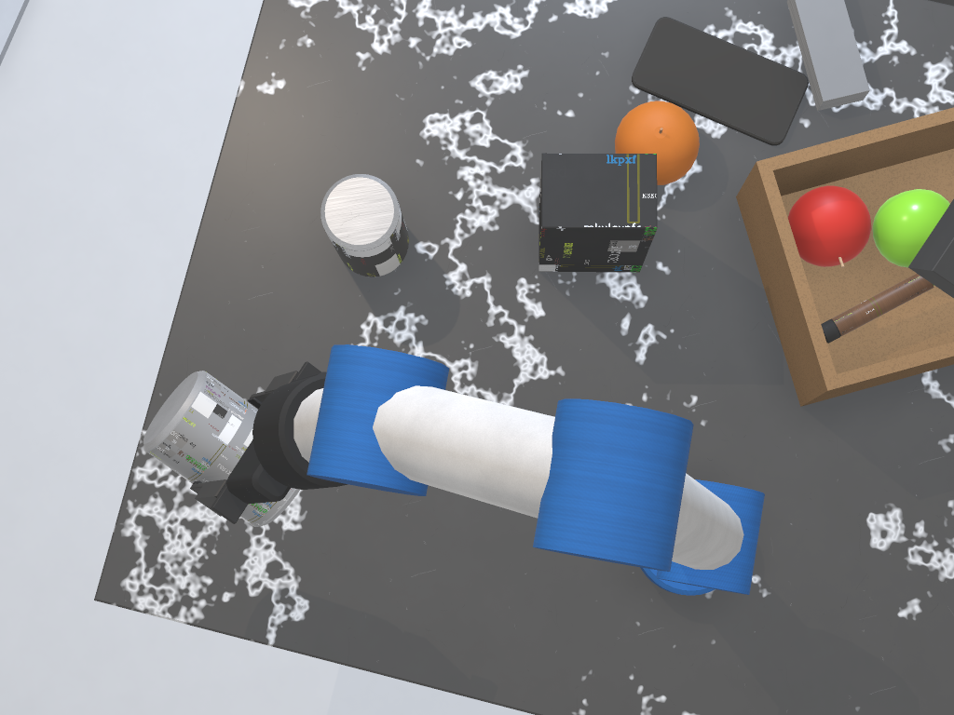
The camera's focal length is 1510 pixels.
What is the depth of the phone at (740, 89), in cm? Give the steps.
Real size ~ 15.1 cm
Edges: (644, 48), (796, 113)
Apparent size = sqrt((796 - 644)**2 + (113 - 48)**2) = 165 px
Depth = focal length * real size / apparent size = 1510 * 15.1 / 165 = 138.2 cm
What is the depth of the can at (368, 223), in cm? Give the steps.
Real size ~ 6.4 cm
Edges: (332, 242), (400, 208)
Apparent size = sqrt((400 - 332)**2 + (242 - 208)**2) = 76 px
Depth = focal length * real size / apparent size = 1510 * 6.4 / 76 = 127.2 cm
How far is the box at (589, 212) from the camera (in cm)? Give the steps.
Real size ~ 9.2 cm
Edges: (539, 212), (656, 212)
Apparent size = 656 - 539 = 117 px
Depth = focal length * real size / apparent size = 1510 * 9.2 / 117 = 118.7 cm
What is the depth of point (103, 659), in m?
2.070
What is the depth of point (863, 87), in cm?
136.4
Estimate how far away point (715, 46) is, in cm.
139.5
